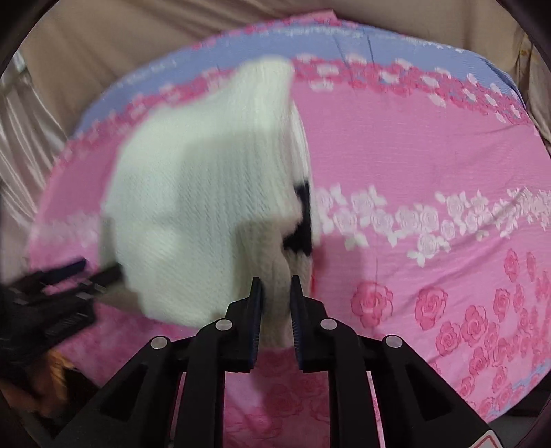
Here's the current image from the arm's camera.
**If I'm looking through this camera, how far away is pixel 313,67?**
around 26.7 centimetres

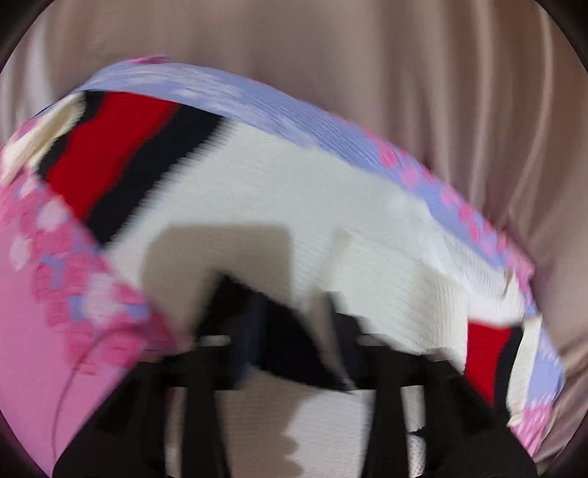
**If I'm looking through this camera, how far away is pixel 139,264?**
around 12.3 centimetres

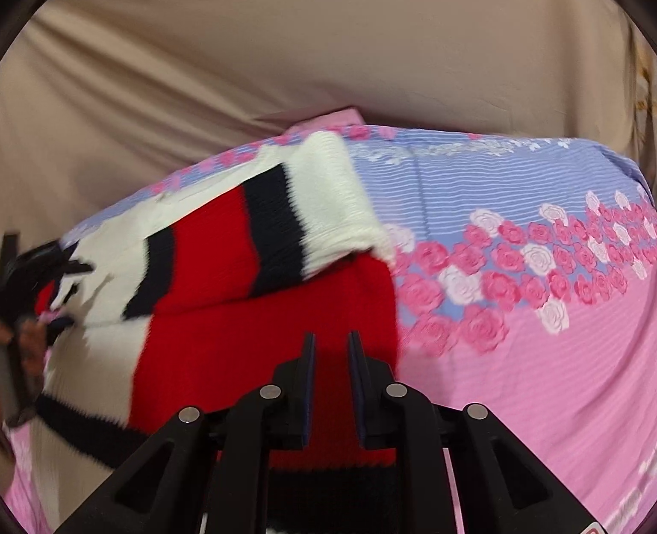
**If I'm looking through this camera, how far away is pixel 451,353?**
around 15.4 centimetres

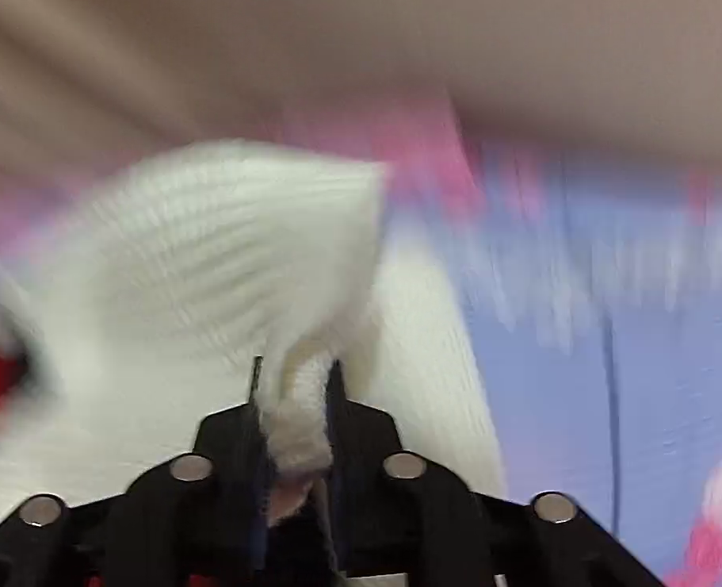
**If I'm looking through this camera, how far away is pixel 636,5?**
around 19.7 centimetres

